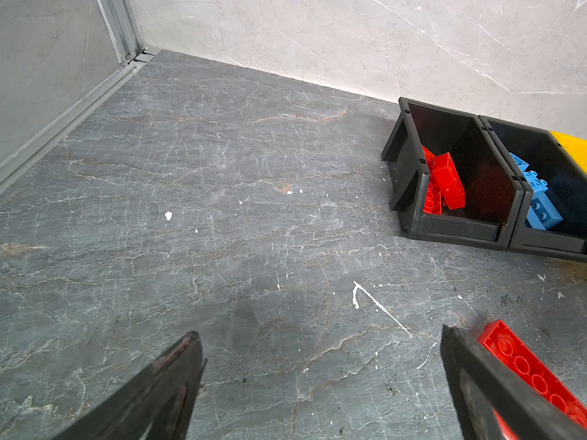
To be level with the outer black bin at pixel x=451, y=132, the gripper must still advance 30.8 centimetres.
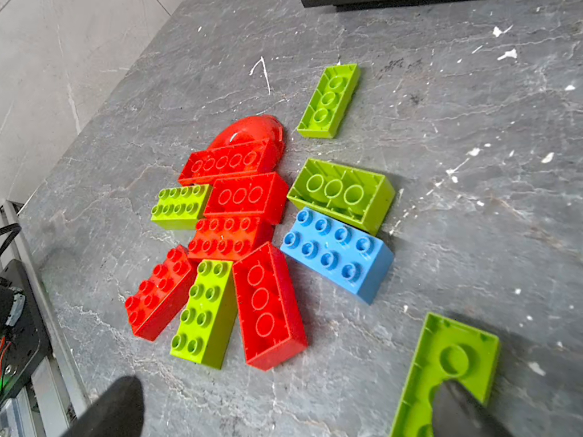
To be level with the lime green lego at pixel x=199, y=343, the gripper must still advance 11.2 centimetres.
